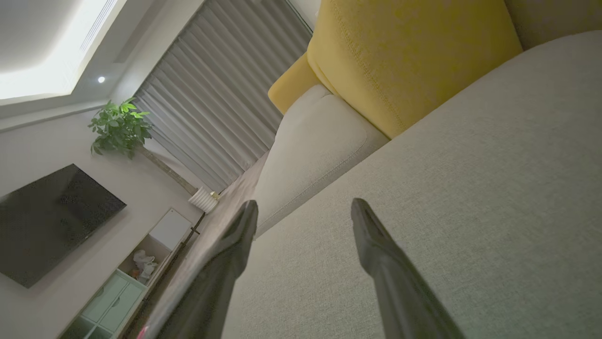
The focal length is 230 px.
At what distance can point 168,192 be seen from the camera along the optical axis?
3500mm

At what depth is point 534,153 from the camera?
8.22 inches

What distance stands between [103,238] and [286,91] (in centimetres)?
261.1

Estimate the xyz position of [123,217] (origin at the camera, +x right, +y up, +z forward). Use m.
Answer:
(-2.137, -0.353, 2.729)

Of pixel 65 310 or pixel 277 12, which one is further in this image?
pixel 277 12

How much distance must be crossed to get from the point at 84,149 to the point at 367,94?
3.709 m

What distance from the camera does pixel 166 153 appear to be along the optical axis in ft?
13.091

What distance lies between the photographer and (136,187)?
312.1cm

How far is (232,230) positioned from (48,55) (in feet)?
12.945

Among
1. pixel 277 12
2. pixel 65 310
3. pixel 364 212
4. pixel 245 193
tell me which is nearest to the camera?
pixel 364 212

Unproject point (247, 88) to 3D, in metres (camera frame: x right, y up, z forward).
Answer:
(-0.858, 1.576, 3.647)

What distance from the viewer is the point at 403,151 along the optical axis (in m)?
0.367

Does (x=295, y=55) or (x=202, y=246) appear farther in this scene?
(x=295, y=55)

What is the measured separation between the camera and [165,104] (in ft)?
12.326

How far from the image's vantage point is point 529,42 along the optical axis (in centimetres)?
43.8

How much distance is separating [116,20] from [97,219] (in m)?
2.347

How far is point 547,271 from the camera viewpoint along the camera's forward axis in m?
0.147

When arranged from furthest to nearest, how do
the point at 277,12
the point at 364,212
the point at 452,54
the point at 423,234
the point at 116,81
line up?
1. the point at 116,81
2. the point at 277,12
3. the point at 452,54
4. the point at 423,234
5. the point at 364,212

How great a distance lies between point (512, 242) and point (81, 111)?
453.1 cm

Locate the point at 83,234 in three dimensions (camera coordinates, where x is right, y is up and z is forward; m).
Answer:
(-2.147, -0.458, 2.206)

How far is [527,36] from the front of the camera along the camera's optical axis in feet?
1.419

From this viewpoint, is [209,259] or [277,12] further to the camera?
[277,12]

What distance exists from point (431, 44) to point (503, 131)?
0.292 meters
